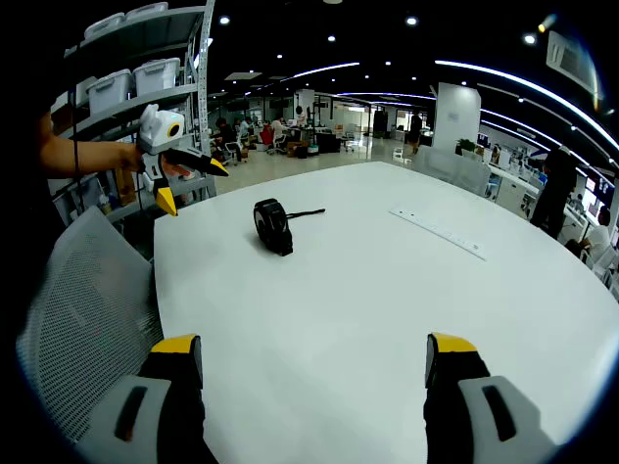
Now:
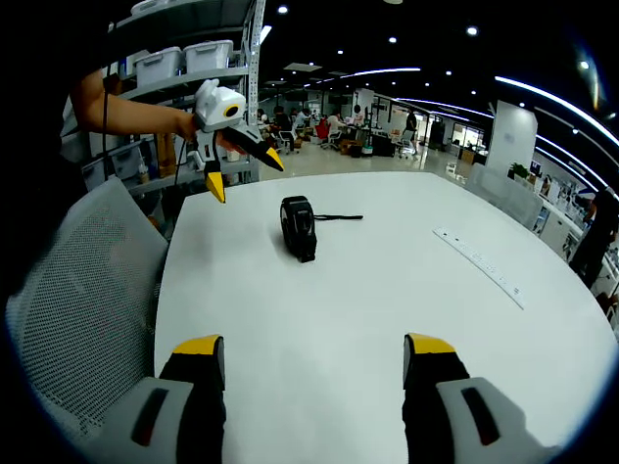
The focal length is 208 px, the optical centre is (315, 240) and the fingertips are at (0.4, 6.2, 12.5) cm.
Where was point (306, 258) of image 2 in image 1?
[285, 252]
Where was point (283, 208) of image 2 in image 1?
[257, 212]
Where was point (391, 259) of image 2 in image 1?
[358, 241]
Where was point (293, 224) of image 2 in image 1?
[269, 224]
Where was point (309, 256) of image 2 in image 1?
[289, 249]
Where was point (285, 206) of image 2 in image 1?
[259, 209]
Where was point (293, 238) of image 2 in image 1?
[270, 236]
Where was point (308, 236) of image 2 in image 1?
[283, 232]
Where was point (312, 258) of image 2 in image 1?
[291, 251]
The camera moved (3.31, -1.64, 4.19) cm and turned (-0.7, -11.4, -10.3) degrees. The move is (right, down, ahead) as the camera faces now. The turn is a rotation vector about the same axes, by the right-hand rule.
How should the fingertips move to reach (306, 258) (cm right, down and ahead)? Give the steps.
In image 1: (285, 252)
Lens distortion: small
With the camera's turn undone = (285, 252) rotated by (0.7, 11.4, 10.3) degrees = (325, 248)
Disparity in x = 325 − 306 = 19 px
Pixels from centre = 325 − 315 = 10 px
Depth = (focal length × move right − pixels from centre × move ahead) / disparity = (208 × 3.31 − 10 × 4.19) / 19 = (688.48 − 41.9) / 19 = 646.58 / 19 = 34.0 cm
Right of the camera = (x − centre x) × depth / focal length = (306 − 315) × 34.0 / 208 = -1.5 cm
Down from the camera = (y − centre y) × depth / focal length = (258 − 240) × 34.0 / 208 = 2.9 cm
From the fingertips = (right, down, depth) − fingertips = (-1.5, 2.9, 34.0) − (0.4, 6.2, 12.5) = (-1.9, -3.3, 21.5) cm
Between the fingers? no
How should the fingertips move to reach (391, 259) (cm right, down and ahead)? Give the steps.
In image 1: (358, 241)
Lens distortion: too large to triangulate
Estimated depth ≈ 35.3 cm
Right of the camera ≈ 13.5 cm
Down from the camera ≈ 3.5 cm
From the fingertips = (right, down, depth) − fingertips = (13.5, 3.5, 35.3) − (0.4, 6.2, 12.5) = (13.1, -2.7, 22.8) cm
Between the fingers? no
